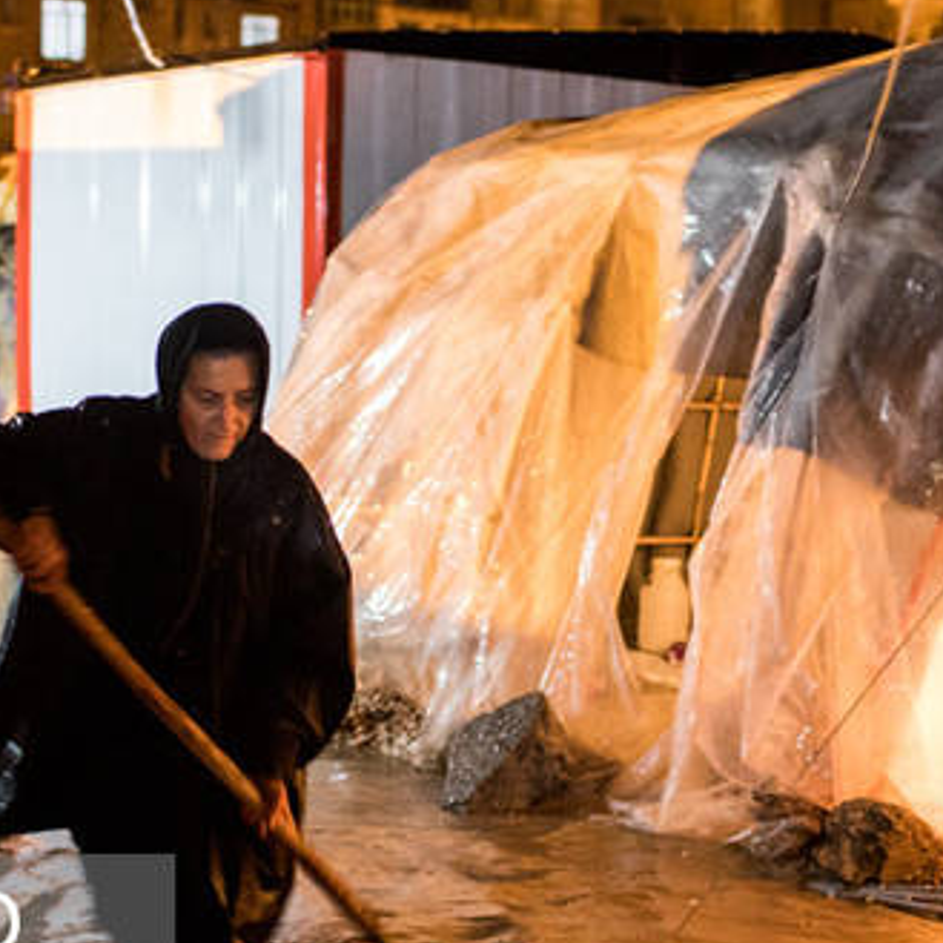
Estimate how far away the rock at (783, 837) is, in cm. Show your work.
Endpoints: (733, 845), (823, 830)
Physical size ≈ 28.8 cm
Apparent size = sqrt((823 - 733)^2 + (845 - 830)^2) = 91 px
Focal length ≈ 1860 px
Depth = focal length * physical size / apparent size = 1860 * 28.8 / 91 = 588.7 cm
